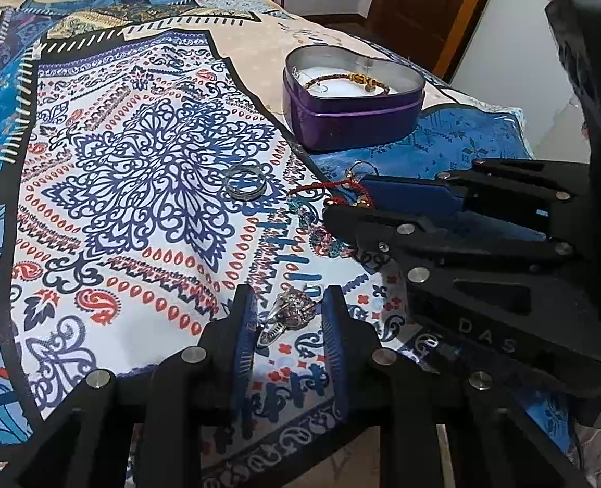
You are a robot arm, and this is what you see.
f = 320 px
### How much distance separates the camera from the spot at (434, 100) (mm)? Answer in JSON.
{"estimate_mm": 236}

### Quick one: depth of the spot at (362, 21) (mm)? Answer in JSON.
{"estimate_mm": 1830}

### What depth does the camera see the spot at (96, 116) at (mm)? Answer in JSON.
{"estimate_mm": 170}

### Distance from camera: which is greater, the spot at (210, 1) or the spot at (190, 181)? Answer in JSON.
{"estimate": "spot at (210, 1)"}

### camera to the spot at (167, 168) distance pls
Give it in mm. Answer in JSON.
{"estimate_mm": 154}

